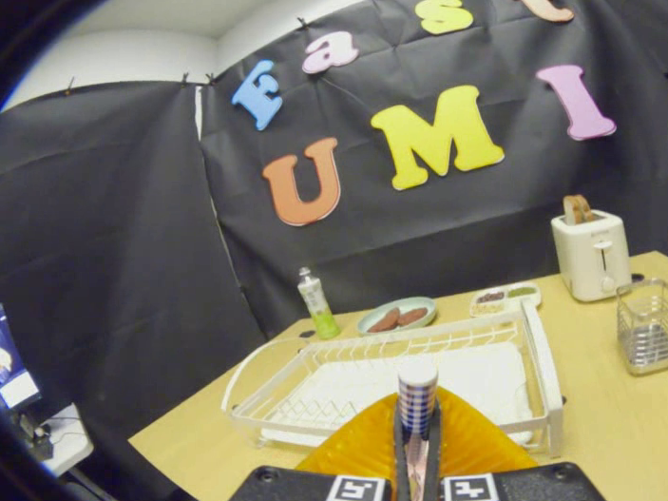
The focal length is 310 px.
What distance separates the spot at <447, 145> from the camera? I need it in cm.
Its depth is about 81.1 centimeters.
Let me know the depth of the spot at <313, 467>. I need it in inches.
It's roughly 3.0 inches from the lens.
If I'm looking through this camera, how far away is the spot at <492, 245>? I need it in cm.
78.0 centimeters.
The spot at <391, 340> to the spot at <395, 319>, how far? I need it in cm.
Close to 20.3 centimeters.
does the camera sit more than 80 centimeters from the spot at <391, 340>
No.
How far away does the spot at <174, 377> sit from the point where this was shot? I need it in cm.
Looks like 84.1 centimeters.
